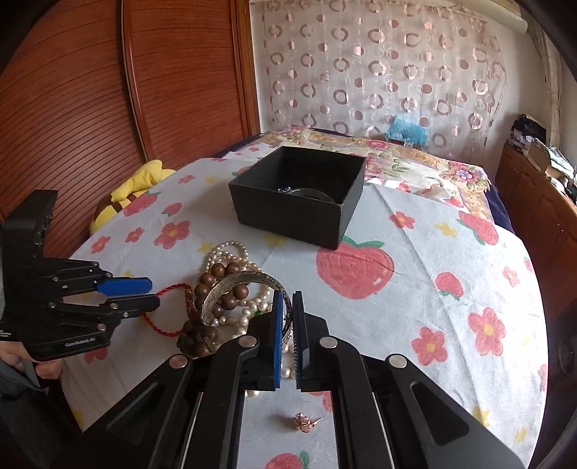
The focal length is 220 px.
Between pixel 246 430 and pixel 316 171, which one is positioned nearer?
pixel 246 430

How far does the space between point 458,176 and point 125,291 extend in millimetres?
1388

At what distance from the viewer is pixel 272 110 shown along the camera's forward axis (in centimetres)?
203.7

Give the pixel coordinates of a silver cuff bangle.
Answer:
(231, 290)

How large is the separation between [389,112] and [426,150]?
0.473m

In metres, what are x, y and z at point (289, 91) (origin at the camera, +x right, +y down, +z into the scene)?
(0.021, -1.498, 1.834)

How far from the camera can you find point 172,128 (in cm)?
82.0

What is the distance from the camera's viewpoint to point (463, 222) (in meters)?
0.246

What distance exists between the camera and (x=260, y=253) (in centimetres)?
23.2

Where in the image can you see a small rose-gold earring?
[305,422]

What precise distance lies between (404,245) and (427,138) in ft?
6.415

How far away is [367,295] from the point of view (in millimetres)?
185

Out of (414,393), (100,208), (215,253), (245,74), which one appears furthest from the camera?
(245,74)

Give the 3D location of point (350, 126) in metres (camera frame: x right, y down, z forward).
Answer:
(0.595, -1.096, 1.834)

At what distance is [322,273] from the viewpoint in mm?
207

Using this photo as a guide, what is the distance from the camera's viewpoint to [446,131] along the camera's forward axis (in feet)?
4.529

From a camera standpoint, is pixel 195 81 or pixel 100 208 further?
pixel 195 81

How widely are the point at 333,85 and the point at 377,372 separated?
2182 millimetres

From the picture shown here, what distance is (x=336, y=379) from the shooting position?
0.064 metres
